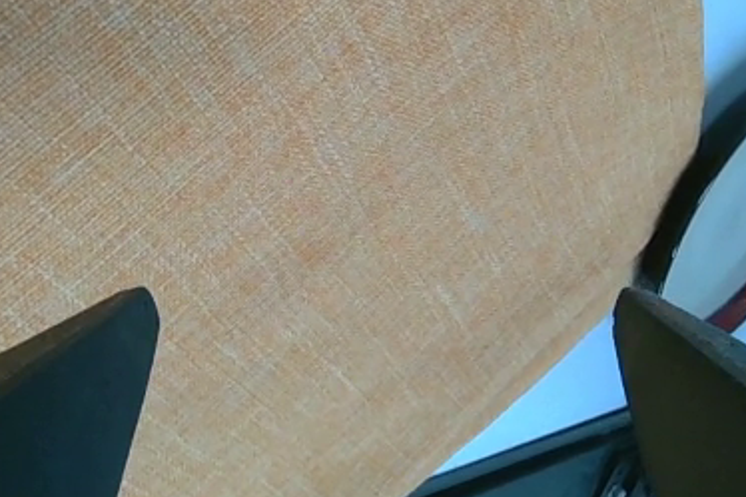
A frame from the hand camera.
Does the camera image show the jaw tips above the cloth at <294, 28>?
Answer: No.
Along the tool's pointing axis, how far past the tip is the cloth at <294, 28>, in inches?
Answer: 4.0 in from the fingertips.
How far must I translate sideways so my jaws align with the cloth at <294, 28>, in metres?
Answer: Best guess: 0.026 m to the left.
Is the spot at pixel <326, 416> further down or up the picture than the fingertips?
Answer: In the picture, the spot at pixel <326, 416> appears further down.
